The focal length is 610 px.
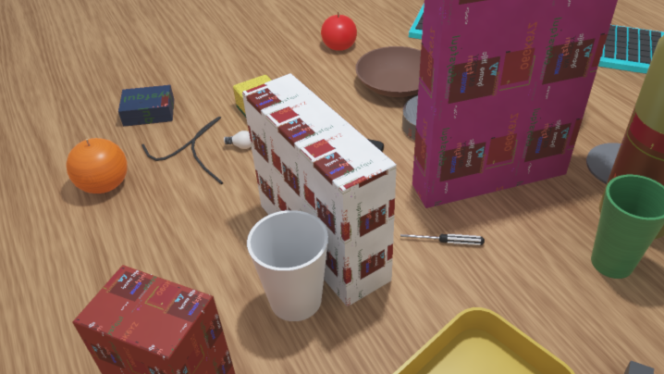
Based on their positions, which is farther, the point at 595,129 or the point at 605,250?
the point at 595,129

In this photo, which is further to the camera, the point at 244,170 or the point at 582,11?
the point at 244,170

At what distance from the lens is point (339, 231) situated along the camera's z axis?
23.69 inches

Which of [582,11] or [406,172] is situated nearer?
[582,11]

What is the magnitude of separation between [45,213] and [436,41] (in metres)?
0.537

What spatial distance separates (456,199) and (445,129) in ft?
0.406

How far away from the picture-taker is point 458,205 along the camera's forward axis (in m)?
0.782

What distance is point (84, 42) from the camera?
112.0 cm

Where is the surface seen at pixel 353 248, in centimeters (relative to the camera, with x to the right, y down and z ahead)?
(2.2, 6.2, 61.8)

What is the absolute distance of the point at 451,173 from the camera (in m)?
0.751

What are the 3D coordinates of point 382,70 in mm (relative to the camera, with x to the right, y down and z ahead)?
(83, -191, 1008)

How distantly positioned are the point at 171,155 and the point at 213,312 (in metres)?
0.419

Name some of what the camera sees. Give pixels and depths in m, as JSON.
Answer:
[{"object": "cup", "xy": [286, 250], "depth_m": 0.673}, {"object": "box", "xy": [160, 350], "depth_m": 0.461}]

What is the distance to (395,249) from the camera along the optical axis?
2.405 feet

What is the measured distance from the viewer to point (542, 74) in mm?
685

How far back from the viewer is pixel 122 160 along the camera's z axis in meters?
0.808

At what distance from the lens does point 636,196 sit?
0.665 m

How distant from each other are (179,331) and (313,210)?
0.212m
